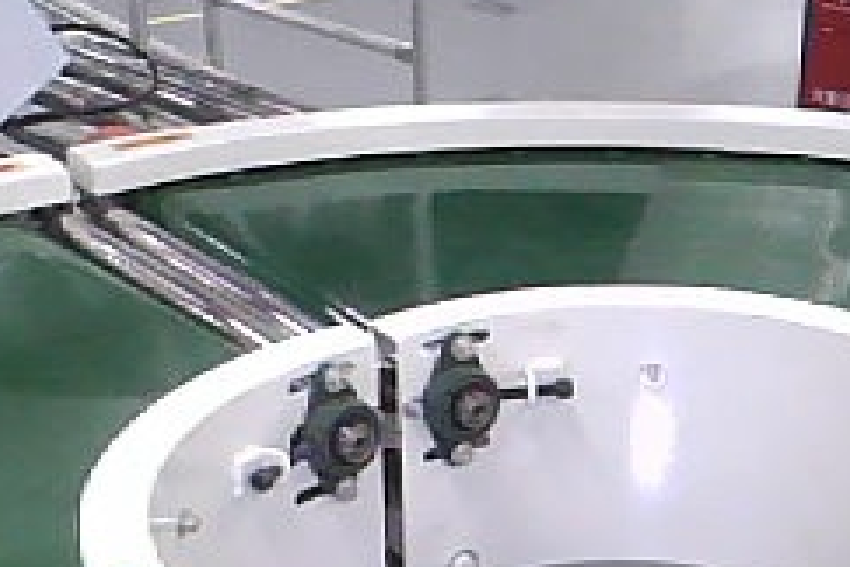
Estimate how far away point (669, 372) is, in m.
1.342
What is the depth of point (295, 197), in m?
1.763
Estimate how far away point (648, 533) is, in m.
1.405
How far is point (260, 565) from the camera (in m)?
1.233
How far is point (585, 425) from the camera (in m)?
1.360
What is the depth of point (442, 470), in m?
1.337
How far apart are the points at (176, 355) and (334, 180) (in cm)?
50.1
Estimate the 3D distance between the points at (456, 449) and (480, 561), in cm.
10.3
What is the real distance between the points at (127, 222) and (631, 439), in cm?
62.1
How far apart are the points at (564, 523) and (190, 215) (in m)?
0.544
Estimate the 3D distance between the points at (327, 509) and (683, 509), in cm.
30.0
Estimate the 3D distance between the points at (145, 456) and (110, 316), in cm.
34.0
